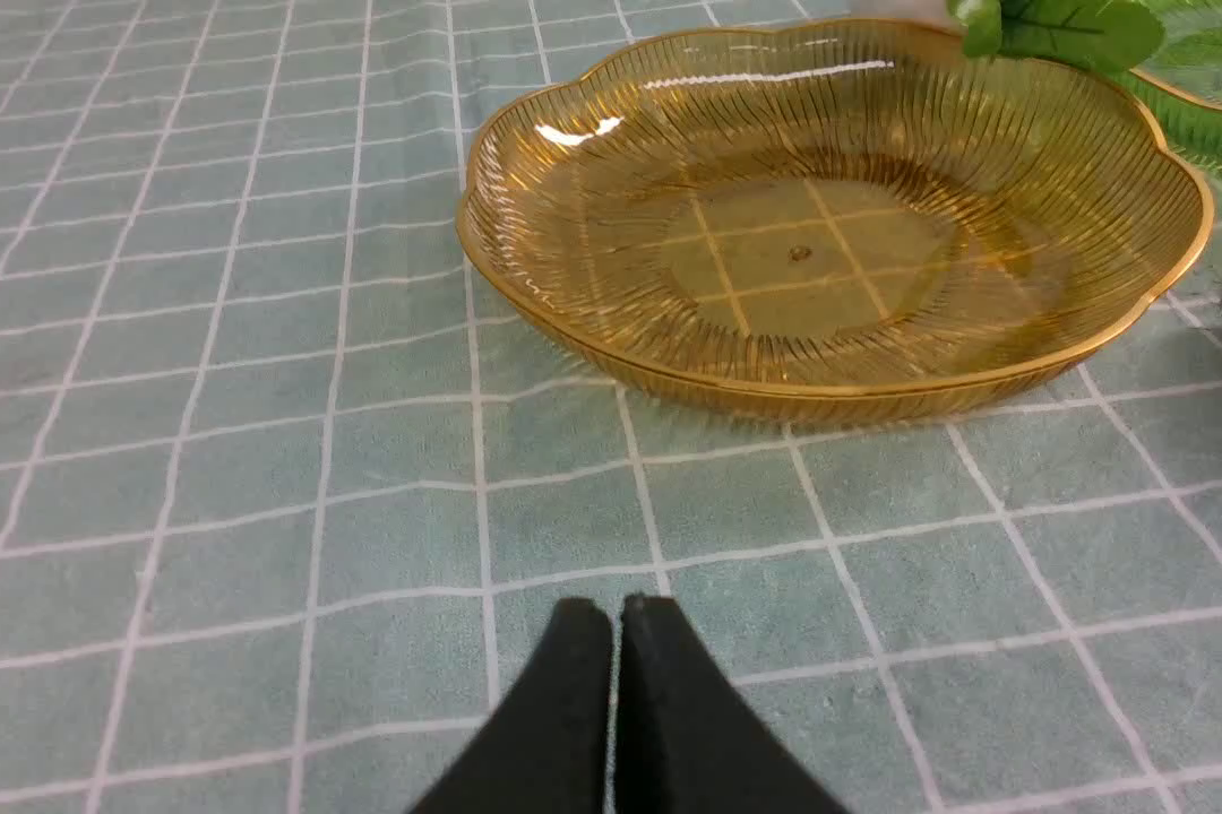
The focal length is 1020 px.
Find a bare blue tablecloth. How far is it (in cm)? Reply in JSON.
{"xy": [147, 397], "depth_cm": 35.1}
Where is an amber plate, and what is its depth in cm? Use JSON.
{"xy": [793, 225], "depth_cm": 39.8}
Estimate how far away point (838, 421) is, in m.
0.315
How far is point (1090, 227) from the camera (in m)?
0.366
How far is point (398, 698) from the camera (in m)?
0.255
